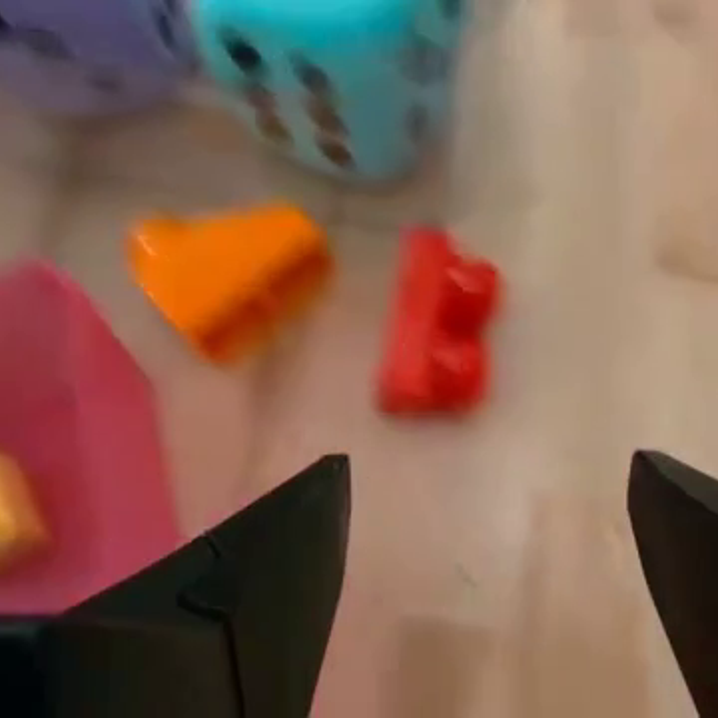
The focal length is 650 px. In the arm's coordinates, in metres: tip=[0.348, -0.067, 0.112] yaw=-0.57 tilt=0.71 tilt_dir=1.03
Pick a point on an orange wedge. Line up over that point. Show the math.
Orange wedge: at (226, 274)
Where the gripper would land: (477, 546)
Gap right in the image ≈ -0.089 m
Gap up in the image ≈ 0.093 m
Image right, in the arm's axes = (cos(yaw), sin(yaw)) = (cos(-0.57), sin(-0.57)) = (0.842, -0.540)
Image up, in the arm's axes = (-sin(yaw), cos(yaw)) = (0.540, 0.842)
Move = gap right × image right + gap up × image up = -0.089 × (0.842, -0.540) + 0.093 × (0.540, 0.842) = (-0.025, 0.126) m
New position = tip + move = (0.348, -0.067) + (-0.025, 0.126) = (0.323, 0.059) m
Length of the move = √((-0.025)² + 0.126²) = 0.128 m
Lined up before moving (within 0.02 m)? 0.128 ≥ 0.02, so no
